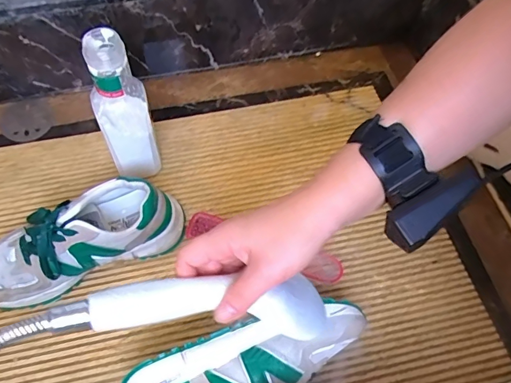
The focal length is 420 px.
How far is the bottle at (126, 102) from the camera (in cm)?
49.2
